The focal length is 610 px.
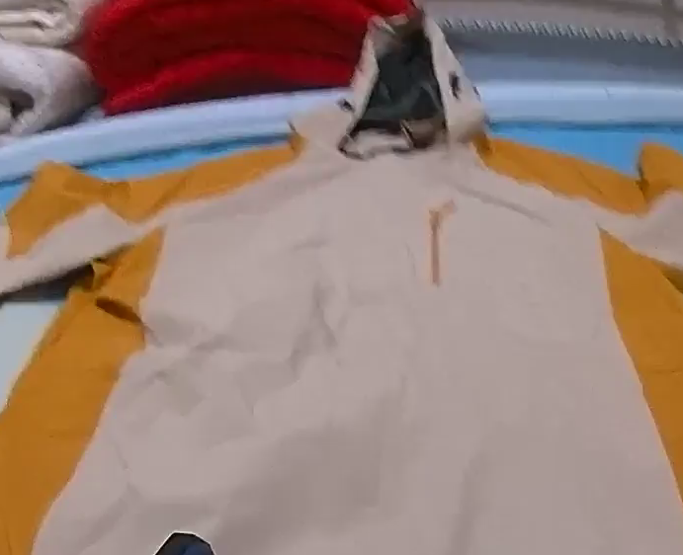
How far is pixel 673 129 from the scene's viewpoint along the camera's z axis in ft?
2.174

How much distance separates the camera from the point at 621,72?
83.9 centimetres

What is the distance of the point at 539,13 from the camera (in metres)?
1.159

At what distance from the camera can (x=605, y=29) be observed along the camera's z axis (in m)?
1.081

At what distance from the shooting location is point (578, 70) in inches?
32.66

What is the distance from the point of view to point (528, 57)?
0.865 metres

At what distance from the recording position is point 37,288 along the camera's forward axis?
469 mm
